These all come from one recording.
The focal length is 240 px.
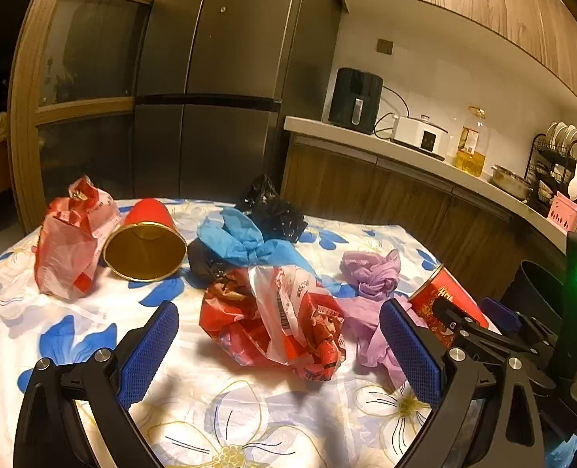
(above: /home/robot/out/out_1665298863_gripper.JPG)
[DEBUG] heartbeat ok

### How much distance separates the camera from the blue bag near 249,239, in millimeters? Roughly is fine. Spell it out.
Two hundred forty-nine millimetres

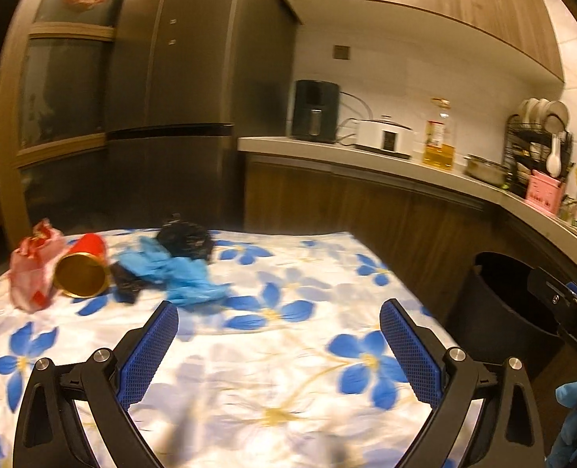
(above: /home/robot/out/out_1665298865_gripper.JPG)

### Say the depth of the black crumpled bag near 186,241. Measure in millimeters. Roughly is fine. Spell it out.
Three hundred two millimetres

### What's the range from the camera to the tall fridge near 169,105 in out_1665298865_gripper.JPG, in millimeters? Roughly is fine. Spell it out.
Seven hundred fourteen millimetres

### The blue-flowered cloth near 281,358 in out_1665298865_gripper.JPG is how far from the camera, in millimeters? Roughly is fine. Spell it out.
Two hundred three millimetres

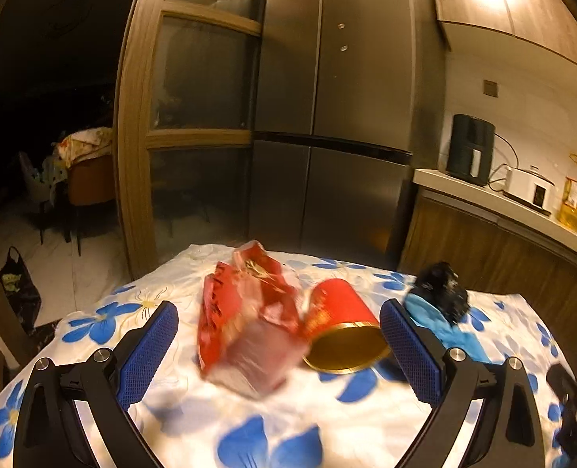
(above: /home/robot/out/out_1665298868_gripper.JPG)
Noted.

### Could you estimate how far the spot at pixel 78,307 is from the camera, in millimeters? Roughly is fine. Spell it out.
Nine hundred sixty-two millimetres

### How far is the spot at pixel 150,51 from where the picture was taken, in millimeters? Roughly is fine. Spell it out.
Six hundred millimetres

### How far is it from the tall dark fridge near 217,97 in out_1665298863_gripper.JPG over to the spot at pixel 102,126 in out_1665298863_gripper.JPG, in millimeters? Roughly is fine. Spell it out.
Six hundred ten millimetres

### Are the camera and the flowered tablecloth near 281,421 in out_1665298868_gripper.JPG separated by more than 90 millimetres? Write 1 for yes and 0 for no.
1

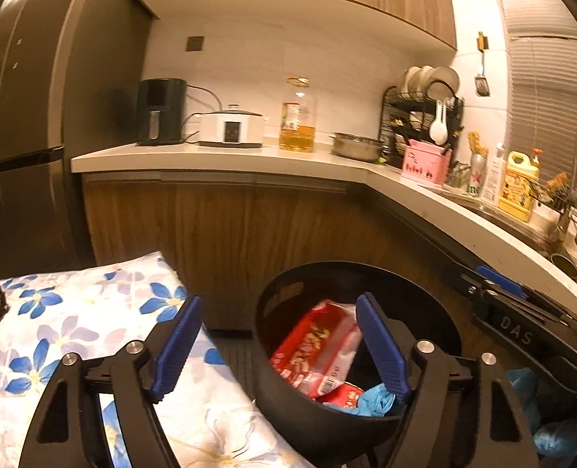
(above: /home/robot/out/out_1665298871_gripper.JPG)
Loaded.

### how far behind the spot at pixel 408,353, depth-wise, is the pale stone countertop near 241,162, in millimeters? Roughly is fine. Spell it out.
Five hundred ninety-two millimetres

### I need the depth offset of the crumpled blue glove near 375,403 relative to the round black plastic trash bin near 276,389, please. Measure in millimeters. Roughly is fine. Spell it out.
One hundred ten millimetres

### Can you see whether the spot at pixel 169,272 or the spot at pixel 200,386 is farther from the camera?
The spot at pixel 169,272

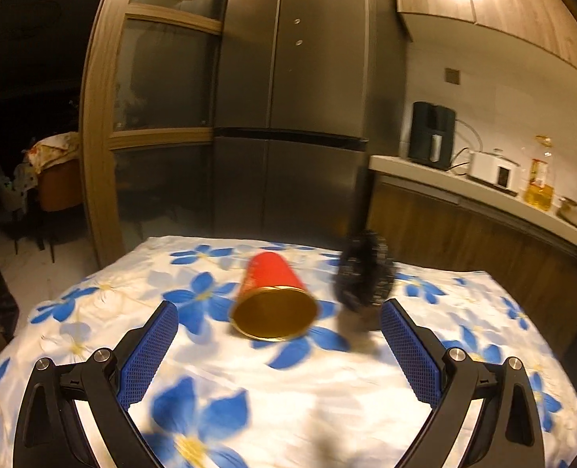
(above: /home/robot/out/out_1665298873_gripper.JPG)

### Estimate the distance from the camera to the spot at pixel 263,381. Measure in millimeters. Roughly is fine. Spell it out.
One hundred sixty-nine millimetres

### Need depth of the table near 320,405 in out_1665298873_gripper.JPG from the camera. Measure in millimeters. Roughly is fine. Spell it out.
One hundred fifty-three millimetres

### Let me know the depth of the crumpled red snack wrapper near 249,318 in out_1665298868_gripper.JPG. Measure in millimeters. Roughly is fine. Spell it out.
One hundred fifty-one millimetres

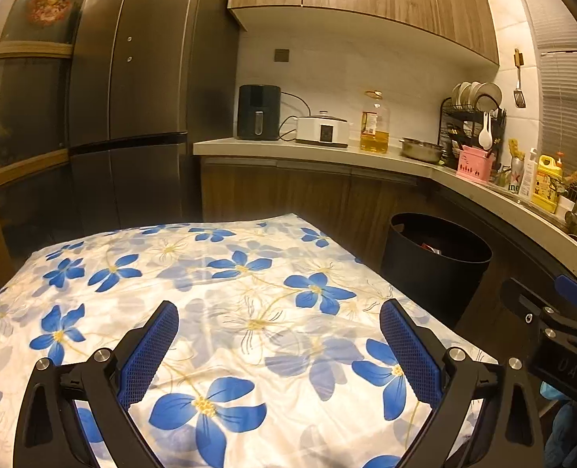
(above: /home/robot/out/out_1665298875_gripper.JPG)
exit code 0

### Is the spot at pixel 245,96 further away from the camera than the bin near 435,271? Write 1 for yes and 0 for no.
1

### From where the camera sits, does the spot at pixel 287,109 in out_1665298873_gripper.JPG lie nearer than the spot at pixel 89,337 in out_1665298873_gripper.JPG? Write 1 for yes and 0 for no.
0

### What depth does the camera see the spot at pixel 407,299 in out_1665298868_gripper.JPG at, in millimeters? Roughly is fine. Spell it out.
Two hundred forty-four millimetres

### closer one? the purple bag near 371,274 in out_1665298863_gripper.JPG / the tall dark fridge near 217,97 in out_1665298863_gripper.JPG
The purple bag

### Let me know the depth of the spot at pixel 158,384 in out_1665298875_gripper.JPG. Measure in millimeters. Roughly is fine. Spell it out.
One hundred seventy-two millimetres

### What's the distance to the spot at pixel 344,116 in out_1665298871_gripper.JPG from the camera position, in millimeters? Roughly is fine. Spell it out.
One thousand one hundred eighty-four millimetres

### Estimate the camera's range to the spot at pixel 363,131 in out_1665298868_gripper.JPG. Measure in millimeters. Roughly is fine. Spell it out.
Seven hundred five millimetres

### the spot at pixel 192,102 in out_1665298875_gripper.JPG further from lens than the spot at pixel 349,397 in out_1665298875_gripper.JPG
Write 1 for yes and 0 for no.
1

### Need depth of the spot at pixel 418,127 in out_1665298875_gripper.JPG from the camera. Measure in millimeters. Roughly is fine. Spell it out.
One thousand two hundred eighty-eight millimetres

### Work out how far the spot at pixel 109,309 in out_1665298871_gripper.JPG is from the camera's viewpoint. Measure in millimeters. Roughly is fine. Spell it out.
Two hundred sixty-eight millimetres

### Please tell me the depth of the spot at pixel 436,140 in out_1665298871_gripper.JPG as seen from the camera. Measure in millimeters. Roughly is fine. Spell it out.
Eight hundred nine millimetres

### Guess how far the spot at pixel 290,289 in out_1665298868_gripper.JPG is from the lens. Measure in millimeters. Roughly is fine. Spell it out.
One hundred ninety-four millimetres

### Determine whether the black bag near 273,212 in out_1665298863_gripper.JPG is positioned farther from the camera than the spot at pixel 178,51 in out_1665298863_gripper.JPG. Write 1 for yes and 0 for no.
0

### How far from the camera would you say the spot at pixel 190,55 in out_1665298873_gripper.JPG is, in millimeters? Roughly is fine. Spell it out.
Eight hundred seventy millimetres

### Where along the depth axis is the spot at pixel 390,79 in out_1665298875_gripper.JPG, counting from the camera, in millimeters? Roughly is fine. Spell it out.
One thousand one hundred eighty-four millimetres

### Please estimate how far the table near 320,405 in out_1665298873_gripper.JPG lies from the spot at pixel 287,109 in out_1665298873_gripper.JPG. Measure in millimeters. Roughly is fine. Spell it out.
Eight hundred fifty-two millimetres

